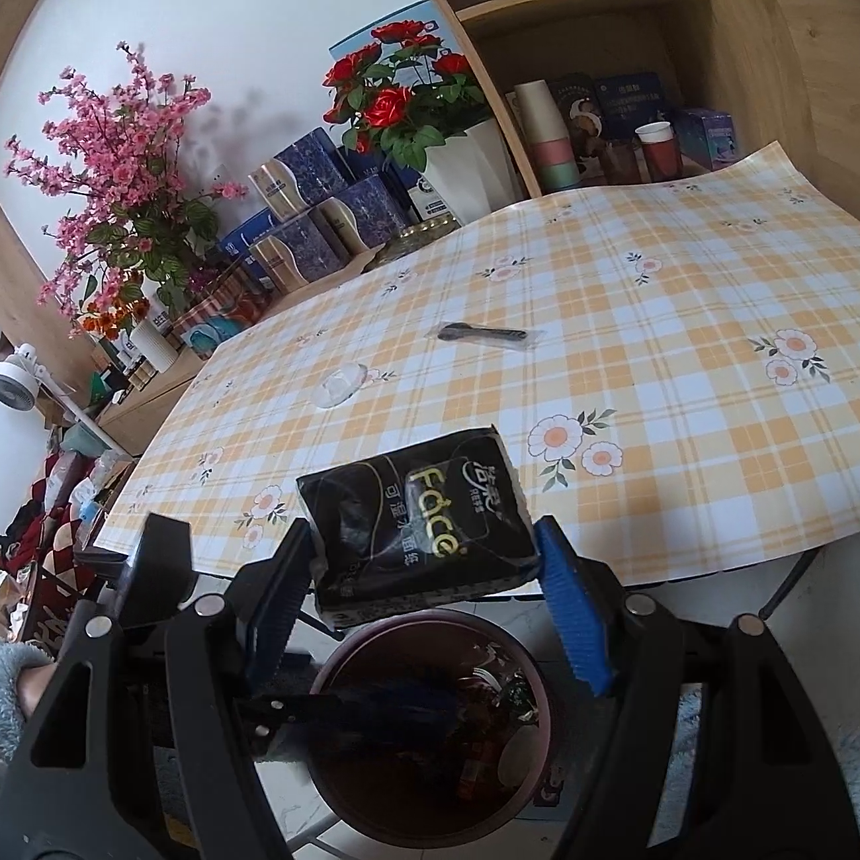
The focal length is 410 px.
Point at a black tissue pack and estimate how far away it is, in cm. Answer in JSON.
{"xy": [417, 522], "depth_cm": 11.3}
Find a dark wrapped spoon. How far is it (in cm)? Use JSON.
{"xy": [487, 335], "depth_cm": 38.6}
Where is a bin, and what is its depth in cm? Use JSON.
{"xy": [530, 661], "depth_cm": 30.3}
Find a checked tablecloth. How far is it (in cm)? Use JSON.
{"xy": [722, 370], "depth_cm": 23.3}
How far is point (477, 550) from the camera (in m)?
0.11
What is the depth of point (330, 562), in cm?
10.9
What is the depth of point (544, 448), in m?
0.27
